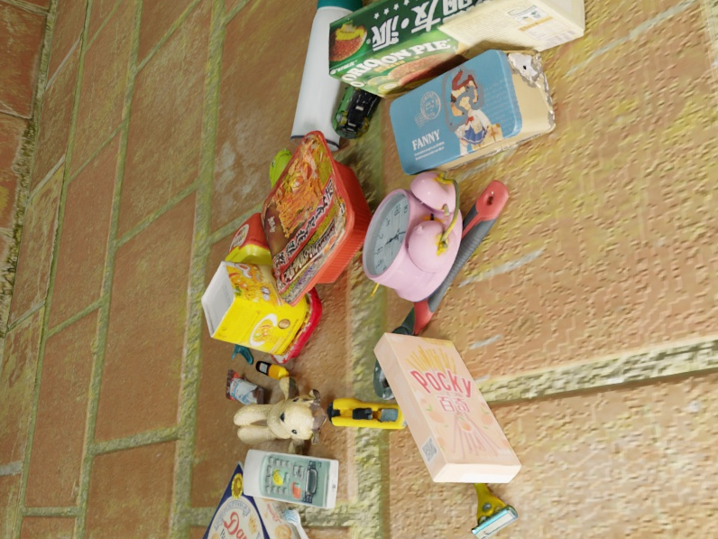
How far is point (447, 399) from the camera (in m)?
0.759
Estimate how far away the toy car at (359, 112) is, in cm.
105.6
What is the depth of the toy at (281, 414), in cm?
103.8
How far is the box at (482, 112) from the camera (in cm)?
83.6
